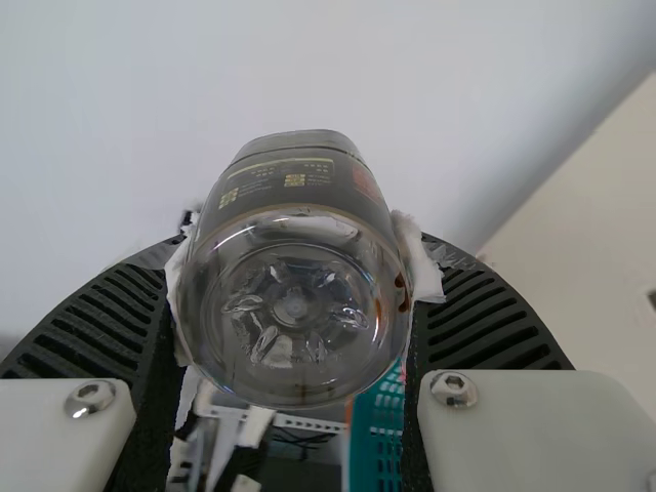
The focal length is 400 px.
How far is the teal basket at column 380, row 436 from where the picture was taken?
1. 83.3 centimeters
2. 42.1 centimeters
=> 1
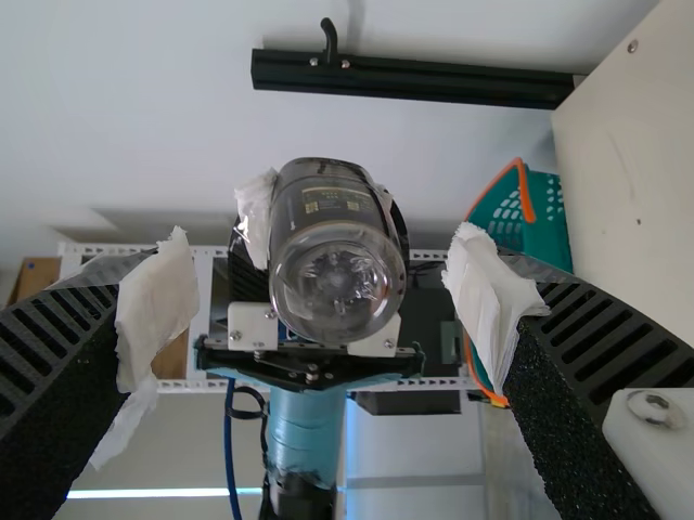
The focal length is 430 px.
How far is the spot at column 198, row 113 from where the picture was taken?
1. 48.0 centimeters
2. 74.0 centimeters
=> 2
